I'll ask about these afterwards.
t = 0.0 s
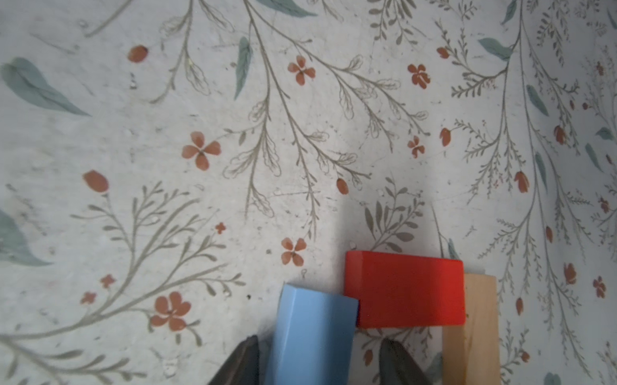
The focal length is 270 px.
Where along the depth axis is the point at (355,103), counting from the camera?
approx. 14.3 cm

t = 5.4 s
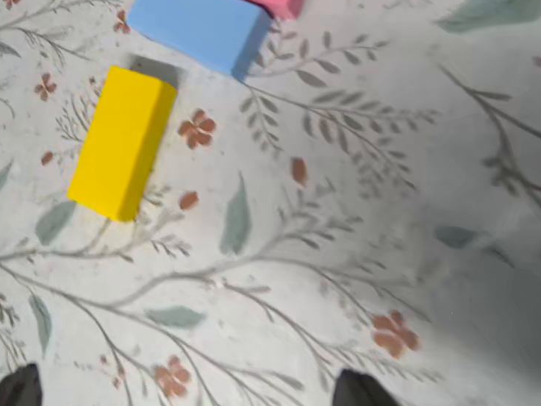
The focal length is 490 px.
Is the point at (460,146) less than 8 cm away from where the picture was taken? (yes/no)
no

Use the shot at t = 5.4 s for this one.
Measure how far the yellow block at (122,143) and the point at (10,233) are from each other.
approx. 8.3 cm

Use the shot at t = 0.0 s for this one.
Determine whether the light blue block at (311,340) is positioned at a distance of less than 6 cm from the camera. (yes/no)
no

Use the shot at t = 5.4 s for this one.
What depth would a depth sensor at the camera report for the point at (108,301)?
approx. 22.0 cm

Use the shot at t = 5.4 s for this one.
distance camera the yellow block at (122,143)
approx. 20.9 cm

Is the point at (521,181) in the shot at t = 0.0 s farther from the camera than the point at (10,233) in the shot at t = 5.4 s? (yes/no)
no

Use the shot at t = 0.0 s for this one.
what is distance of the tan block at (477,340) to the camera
approx. 12.4 cm

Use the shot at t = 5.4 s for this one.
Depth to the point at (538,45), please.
approx. 18.0 cm

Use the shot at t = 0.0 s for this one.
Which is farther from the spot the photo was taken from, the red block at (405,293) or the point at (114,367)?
the red block at (405,293)

